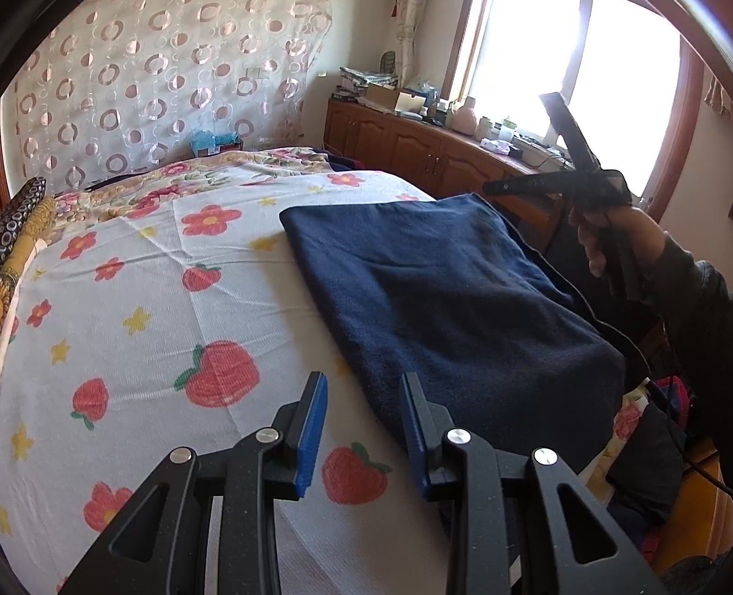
more distant: the surface at (463, 403) or the surface at (225, 115) ... the surface at (225, 115)
more distant: the surface at (395, 139) or the surface at (170, 431) ... the surface at (395, 139)
more distant: the surface at (272, 236) or the surface at (269, 107) ... the surface at (269, 107)
